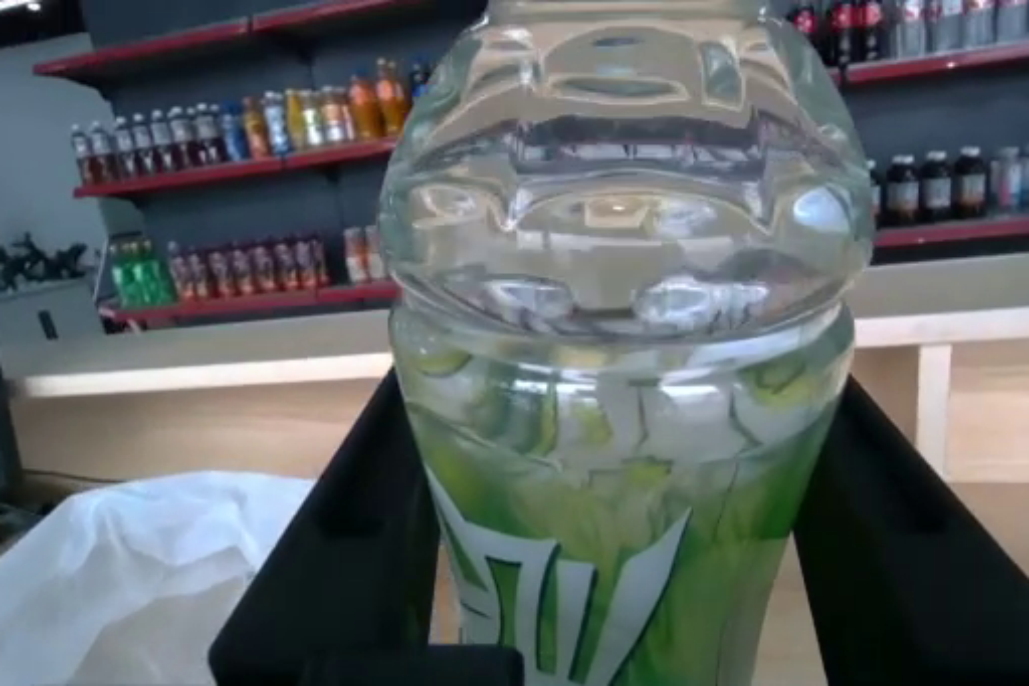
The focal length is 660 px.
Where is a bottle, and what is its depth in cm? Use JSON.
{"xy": [969, 169], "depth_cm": 164.4}
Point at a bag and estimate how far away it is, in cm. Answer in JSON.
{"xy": [97, 606], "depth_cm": 43.0}
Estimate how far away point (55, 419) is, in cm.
69.7
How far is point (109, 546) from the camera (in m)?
0.427
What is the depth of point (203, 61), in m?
1.948
